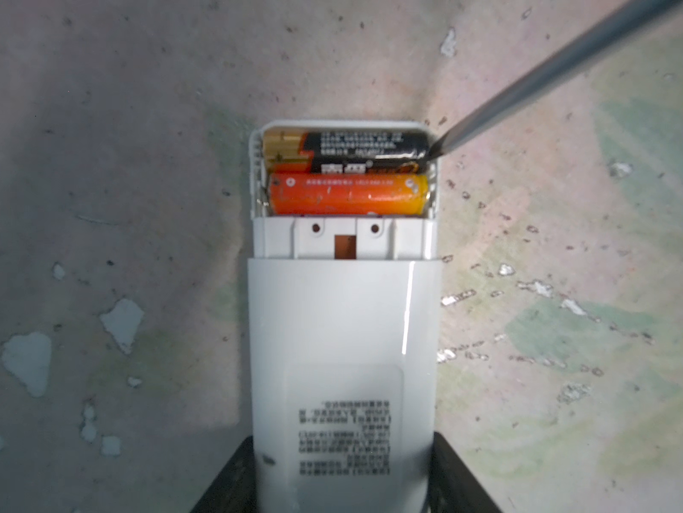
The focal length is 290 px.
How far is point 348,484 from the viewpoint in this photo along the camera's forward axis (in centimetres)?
7.7

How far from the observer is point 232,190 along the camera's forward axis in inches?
3.59

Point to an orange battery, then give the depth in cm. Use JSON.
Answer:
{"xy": [348, 194], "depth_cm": 7.7}

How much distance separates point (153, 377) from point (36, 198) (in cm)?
6.4

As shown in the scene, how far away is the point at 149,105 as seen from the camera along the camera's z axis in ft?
0.296

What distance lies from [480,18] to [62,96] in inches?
4.93

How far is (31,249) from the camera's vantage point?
0.303 feet

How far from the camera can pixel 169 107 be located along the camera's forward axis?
90mm

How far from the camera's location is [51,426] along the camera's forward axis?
0.313 feet

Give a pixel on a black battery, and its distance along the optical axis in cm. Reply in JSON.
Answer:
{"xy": [368, 153], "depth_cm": 7.8}

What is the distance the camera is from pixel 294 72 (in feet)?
0.293

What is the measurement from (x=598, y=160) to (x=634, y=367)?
6.4 cm

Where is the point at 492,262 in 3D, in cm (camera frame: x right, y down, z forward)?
(4.8, 0.2, 9.2)

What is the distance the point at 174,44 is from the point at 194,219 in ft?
0.155

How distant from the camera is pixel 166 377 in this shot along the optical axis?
0.309ft

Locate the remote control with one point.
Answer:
(341, 319)

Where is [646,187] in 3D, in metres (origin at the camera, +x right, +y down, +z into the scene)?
(0.094, -0.020, 0.090)
